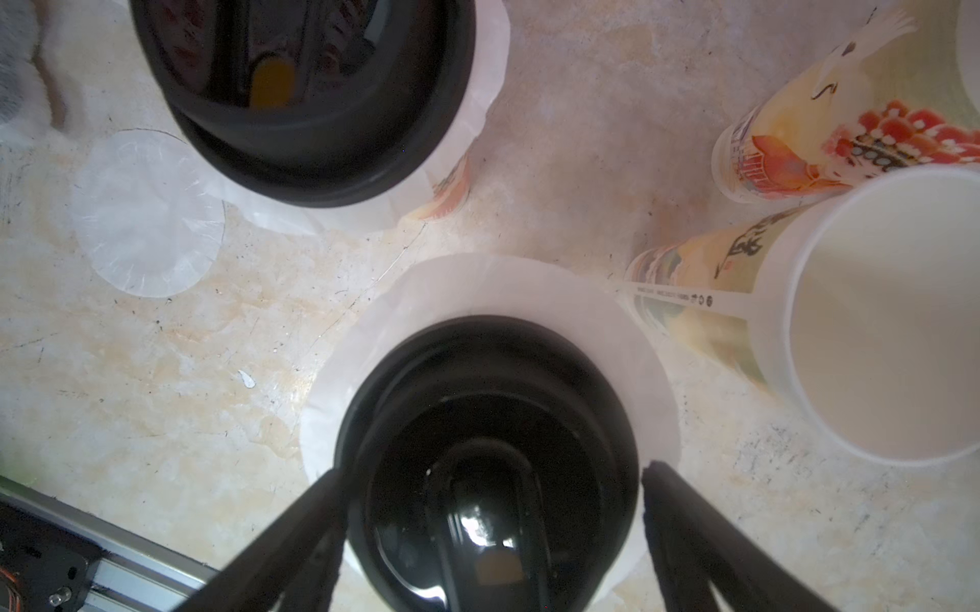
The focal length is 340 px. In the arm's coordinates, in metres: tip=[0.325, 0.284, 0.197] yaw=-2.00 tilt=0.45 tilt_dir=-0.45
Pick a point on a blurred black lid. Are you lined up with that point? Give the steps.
Blurred black lid: pixel (487, 451)
Where the gripper would land: (495, 496)
Error right in the picture ≈ -0.003 m
Error up in the picture ≈ 0.015 m
Picture right, in the arm's axes = (cos(yaw), sin(yaw)) = (cos(-2.00), sin(-2.00)) = (-0.416, -0.909)
Picture up, in the arm's axes = (-sin(yaw), cos(yaw)) = (0.909, -0.416)
Move = error right × picture right + error up × picture up = -0.003 × (-0.416, -0.909) + 0.015 × (0.909, -0.416) = (0.015, -0.004) m
Target = tip + move = (0.325, 0.284) + (0.015, -0.004) = (0.340, 0.280) m
Distance to move = √(0.015² + (-0.004)²) = 0.016 m
Lined up (within 0.02 m)? 0.016 < 0.02, so yes
